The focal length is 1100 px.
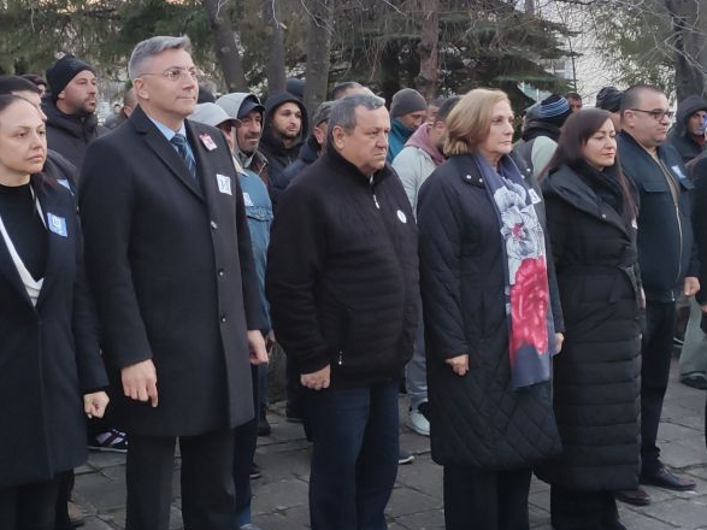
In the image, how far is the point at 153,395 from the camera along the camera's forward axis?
3789mm

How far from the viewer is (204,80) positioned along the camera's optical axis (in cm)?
1379

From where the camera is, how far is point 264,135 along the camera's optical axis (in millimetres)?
6386

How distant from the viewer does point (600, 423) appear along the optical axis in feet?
16.6

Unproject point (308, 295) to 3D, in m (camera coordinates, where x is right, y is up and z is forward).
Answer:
(-0.18, -0.12, 4.32)

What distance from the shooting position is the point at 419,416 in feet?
22.2

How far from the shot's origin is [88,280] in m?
3.81

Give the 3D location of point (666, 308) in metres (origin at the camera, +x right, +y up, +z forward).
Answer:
(1.58, -0.22, 5.72)

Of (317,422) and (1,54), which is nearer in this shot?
(317,422)

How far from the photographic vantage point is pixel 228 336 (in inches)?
156

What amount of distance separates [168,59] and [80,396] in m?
1.24

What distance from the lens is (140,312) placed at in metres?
3.84

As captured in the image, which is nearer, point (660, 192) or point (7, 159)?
point (7, 159)

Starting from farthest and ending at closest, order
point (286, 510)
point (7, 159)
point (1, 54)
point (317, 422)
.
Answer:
point (1, 54)
point (286, 510)
point (317, 422)
point (7, 159)

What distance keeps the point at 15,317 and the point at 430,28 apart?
10838 mm

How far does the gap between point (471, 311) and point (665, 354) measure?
1.56 m

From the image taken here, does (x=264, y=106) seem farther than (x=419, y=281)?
Yes

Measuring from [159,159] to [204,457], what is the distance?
1.11 metres

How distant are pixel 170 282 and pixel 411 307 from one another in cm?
108

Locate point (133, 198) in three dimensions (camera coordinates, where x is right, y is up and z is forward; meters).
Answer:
(-0.77, 0.23, 3.81)

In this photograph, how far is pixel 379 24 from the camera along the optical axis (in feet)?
32.2

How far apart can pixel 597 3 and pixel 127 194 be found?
222 inches

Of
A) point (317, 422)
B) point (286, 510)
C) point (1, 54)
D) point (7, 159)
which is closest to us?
point (7, 159)
